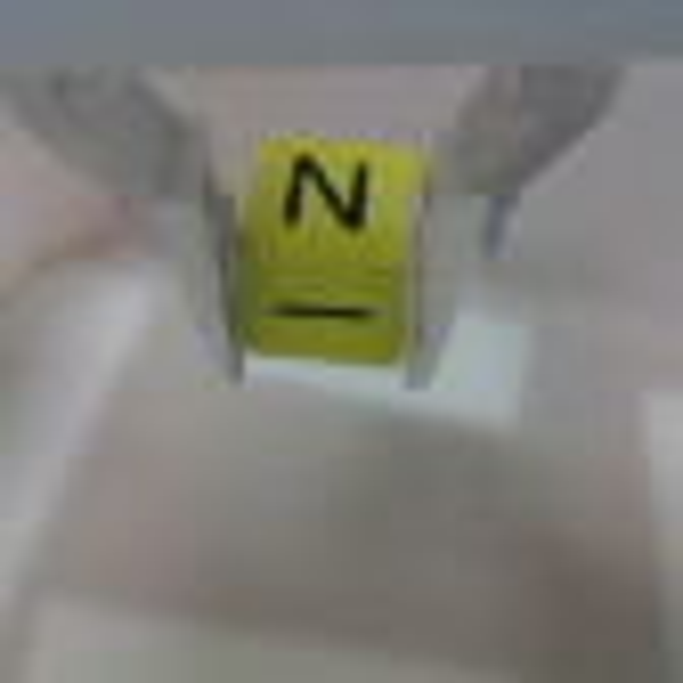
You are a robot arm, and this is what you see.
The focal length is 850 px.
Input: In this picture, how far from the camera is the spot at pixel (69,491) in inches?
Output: 8.7 inches
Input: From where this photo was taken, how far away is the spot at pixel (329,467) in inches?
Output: 9.2 inches
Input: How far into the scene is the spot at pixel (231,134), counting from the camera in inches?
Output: 11.3 inches
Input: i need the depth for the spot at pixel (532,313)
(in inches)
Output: 11.3 inches
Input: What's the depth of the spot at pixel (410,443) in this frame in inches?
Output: 9.6 inches
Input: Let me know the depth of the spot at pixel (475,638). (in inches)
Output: 8.1 inches
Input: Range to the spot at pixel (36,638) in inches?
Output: 7.6 inches
